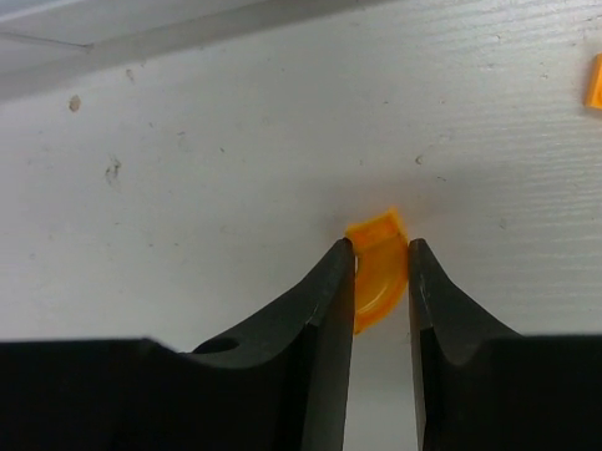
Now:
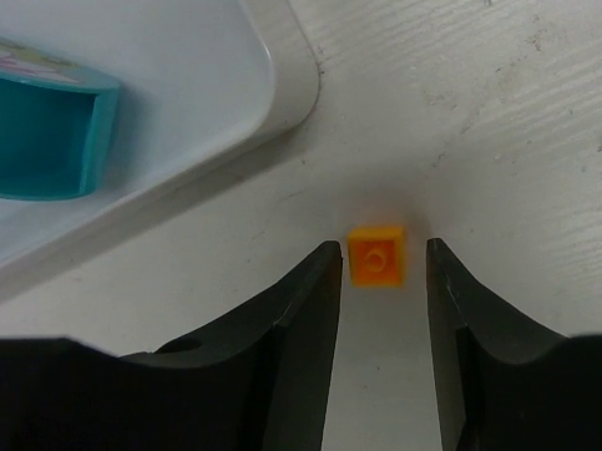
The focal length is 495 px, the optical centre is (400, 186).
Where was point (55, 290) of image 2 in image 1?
[325, 33]
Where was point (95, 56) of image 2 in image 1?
out of view
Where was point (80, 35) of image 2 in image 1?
out of view
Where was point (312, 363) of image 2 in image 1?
on the gripper
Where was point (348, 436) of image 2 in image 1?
out of view
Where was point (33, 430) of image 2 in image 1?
on the gripper
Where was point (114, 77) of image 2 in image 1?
out of view
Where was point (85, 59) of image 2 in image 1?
out of view
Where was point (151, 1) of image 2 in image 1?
out of view
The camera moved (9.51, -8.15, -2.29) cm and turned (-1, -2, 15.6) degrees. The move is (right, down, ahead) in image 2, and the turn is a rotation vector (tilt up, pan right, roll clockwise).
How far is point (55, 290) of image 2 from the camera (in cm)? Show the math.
Match in image 1: (325, 33)
Lens distortion: small
With the camera's turn undone = (325, 33) rotated by (1, 2, -15.6) degrees = (303, 48)
Parallax in x = 303 − 55 = 248 px
Pixels from centre = 303 − 400 = -97 px
Depth = (focal length × move right − pixels from centre × move ahead) / parallax = (495 × 9.51 − (-97) × (-2.29)) / 248 = (4707.45 − 222.13) / 248 = 4485.32 / 248 = 18.1 cm
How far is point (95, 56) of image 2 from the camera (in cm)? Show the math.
Match in image 1: out of view, so can't triangulate
Estimated depth ≈ 15.4 cm
